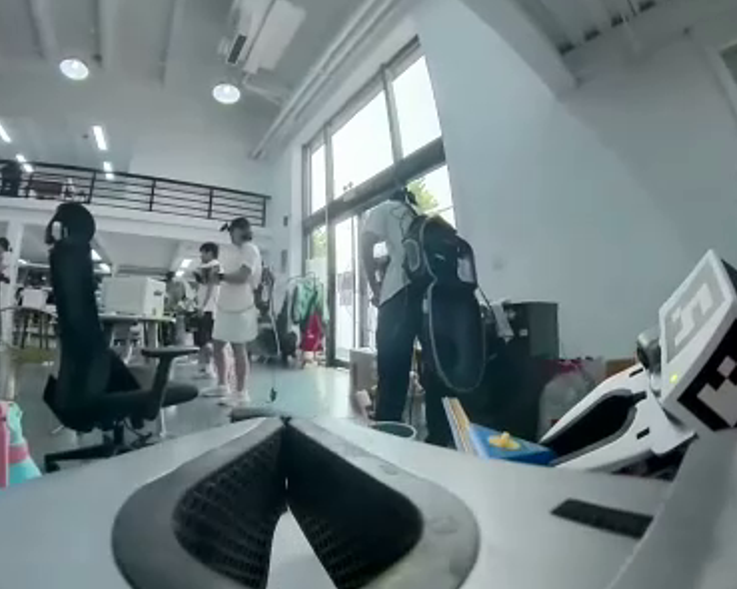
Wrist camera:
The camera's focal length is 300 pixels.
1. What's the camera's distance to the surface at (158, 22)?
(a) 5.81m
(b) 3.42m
(b) 3.42m
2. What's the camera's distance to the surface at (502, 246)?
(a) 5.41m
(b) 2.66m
(b) 2.66m
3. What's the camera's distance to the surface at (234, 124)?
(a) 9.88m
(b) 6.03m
(b) 6.03m
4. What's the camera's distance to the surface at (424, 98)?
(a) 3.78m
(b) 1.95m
(a) 3.78m
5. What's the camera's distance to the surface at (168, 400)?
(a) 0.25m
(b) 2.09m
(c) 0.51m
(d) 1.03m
(d) 1.03m
